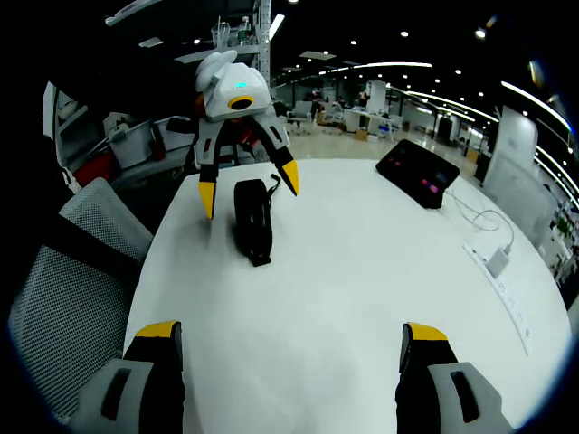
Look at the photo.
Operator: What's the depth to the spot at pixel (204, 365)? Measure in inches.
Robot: 5.5 inches
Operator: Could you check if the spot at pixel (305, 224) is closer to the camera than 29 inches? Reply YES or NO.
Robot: YES
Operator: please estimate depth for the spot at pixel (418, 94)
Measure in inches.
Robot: 140.6 inches
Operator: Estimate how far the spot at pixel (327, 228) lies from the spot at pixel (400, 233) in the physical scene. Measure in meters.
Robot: 0.129 meters
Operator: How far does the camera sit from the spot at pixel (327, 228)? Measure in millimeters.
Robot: 300 millimeters
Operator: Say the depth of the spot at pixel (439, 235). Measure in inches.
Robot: 11.2 inches
